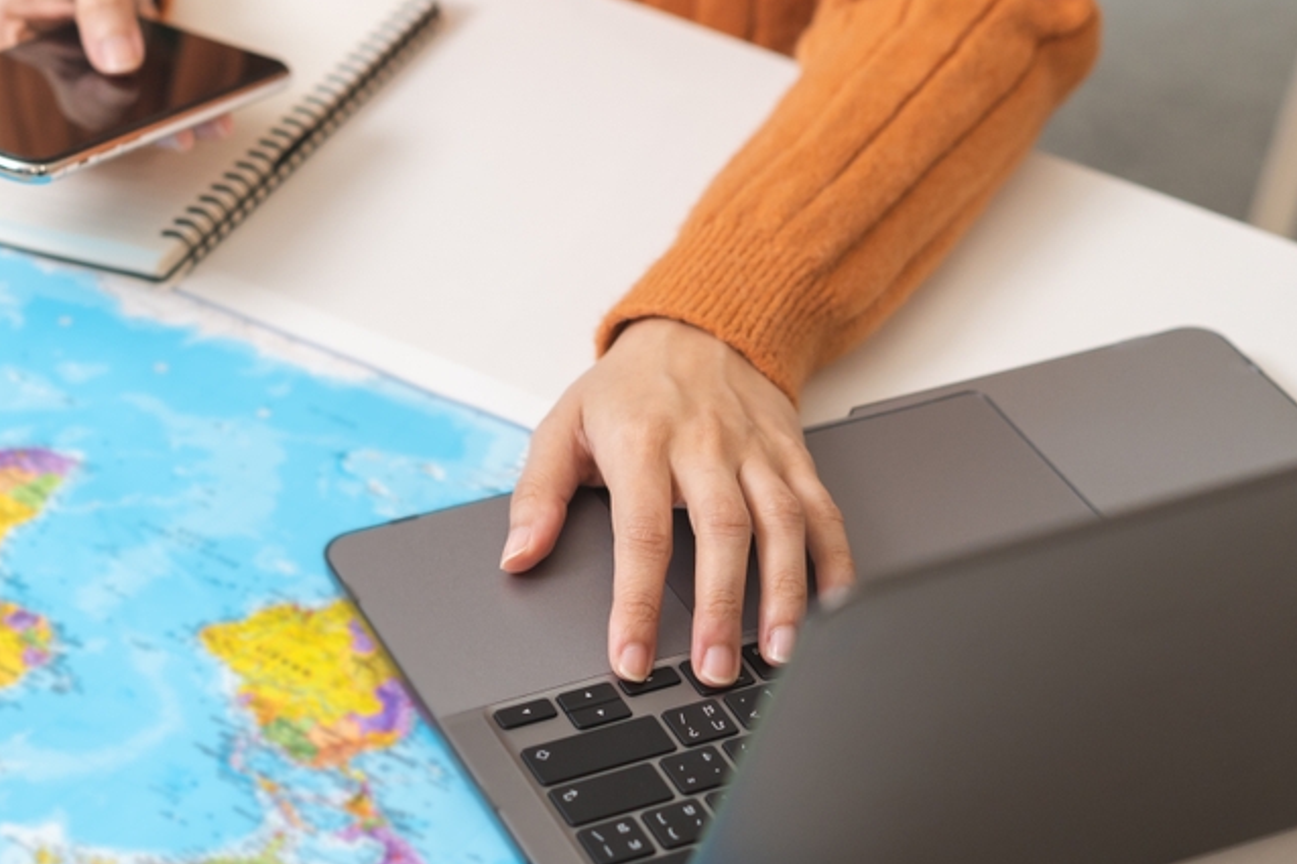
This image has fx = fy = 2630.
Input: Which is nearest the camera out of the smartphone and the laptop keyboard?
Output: The laptop keyboard.
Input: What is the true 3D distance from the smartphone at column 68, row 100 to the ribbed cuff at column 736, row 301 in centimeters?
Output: 23.2 centimetres.
